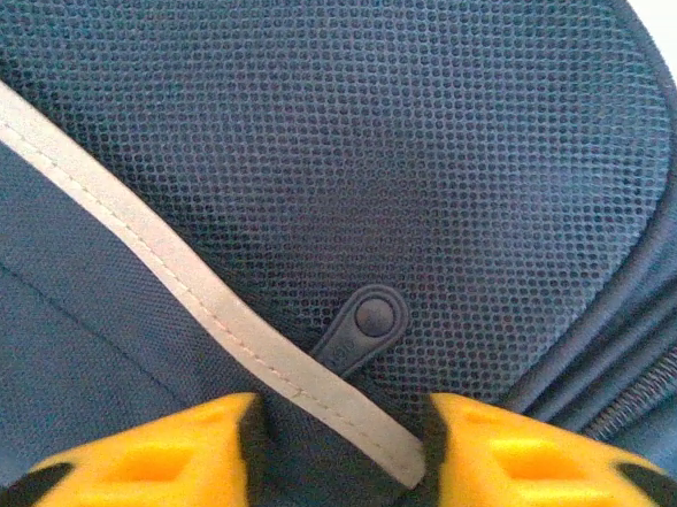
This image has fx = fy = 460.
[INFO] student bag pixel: <349, 144>
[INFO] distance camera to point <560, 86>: 90 mm
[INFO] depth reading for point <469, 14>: 88 mm
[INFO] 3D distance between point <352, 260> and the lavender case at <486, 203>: Not in this picture
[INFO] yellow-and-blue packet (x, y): No yellow-and-blue packet visible
